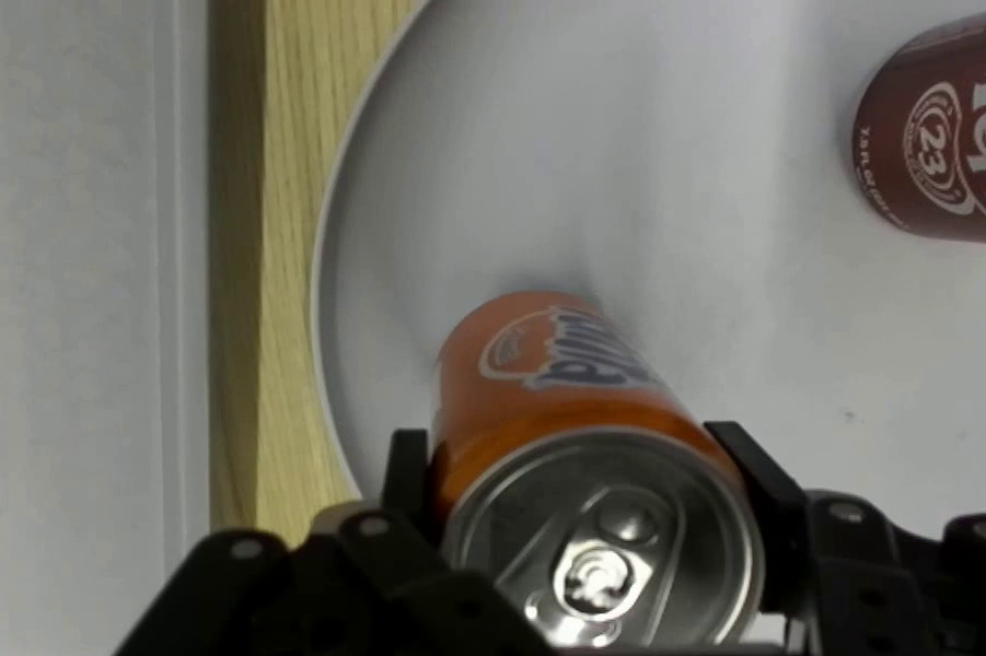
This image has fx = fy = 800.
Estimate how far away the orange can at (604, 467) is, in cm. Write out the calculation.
True size ~ 5.1 cm
Opposite edges: (432, 475), (731, 462)
Size in the image = sqrt((731 - 432)**2 + (475 - 462)**2) = 299 px
Depth = focal length * true size / size in the image = 800 * 5.1 / 299 = 13.6 cm
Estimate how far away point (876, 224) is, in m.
0.230
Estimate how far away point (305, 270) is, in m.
0.245
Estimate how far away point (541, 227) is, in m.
0.235
